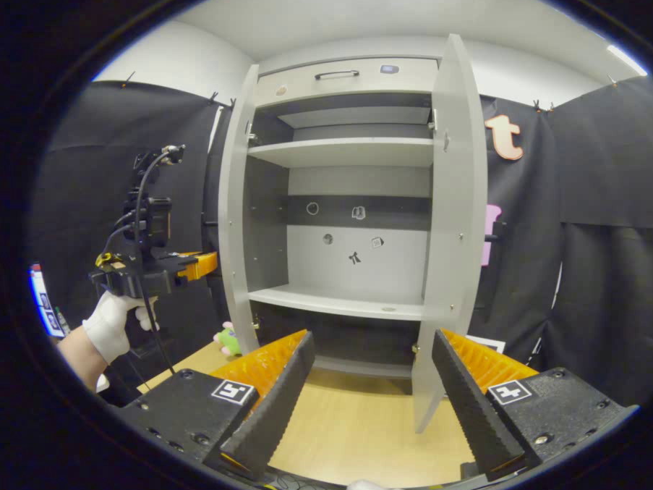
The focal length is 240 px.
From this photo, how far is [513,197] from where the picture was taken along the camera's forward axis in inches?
11.45

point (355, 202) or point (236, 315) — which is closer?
point (236, 315)

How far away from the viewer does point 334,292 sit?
0.329 meters

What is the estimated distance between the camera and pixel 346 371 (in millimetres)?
258

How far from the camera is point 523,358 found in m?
0.315

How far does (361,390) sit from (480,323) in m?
0.261

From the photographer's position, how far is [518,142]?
269 mm

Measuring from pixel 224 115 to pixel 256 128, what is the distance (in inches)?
10.04

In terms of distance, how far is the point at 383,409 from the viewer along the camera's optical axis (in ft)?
0.699

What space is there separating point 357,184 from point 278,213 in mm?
124

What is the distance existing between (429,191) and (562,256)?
318 mm

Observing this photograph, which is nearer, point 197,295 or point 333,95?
point 333,95

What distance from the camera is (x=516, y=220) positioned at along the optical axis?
0.295 metres

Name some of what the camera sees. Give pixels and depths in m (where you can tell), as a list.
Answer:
- double-door shoe cabinet [347, 219]: 0.333 m
- small pink-and-green toy [230, 337]: 0.278 m
- light wooden floor [353, 436]

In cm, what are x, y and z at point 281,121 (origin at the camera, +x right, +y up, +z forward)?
(-7.2, 19.7, 28.4)

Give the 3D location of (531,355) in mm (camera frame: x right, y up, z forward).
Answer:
(437, -290, 307)

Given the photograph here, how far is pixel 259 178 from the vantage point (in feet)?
0.897
